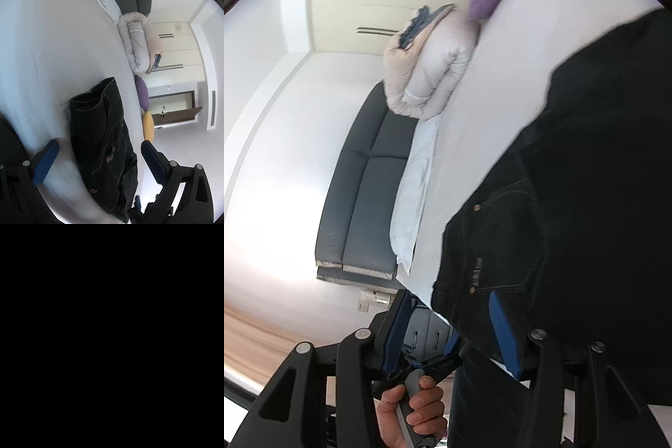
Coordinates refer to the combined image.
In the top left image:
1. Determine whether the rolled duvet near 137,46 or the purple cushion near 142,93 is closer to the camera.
The rolled duvet
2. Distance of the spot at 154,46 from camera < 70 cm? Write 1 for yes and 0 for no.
0
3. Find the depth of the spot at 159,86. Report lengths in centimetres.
Approximately 326.9 cm
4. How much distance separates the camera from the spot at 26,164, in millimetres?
Approximately 64 mm
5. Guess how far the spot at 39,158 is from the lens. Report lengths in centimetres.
Approximately 7.7 cm
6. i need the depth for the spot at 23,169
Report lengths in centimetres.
Approximately 5.7 cm
